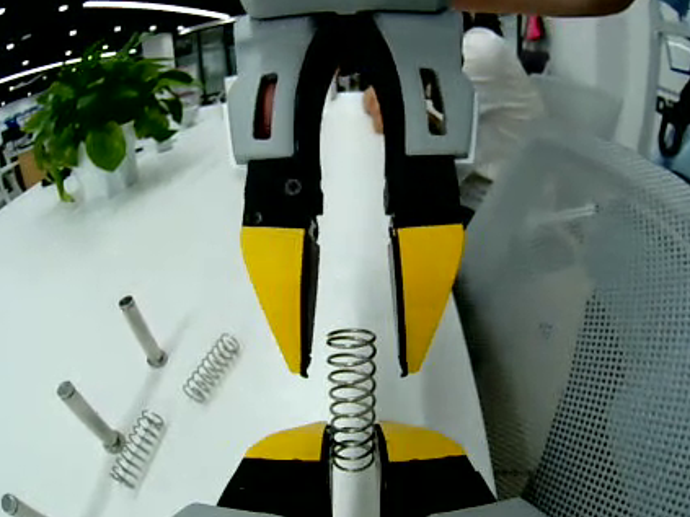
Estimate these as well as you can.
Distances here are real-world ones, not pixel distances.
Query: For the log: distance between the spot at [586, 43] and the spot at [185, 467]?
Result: Roughly 233.7 cm.
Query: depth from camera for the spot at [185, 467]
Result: Roughly 15.8 cm.
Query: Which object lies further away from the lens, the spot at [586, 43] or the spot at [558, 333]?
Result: The spot at [586, 43].
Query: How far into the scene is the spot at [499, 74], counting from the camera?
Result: Roughly 64.7 cm.
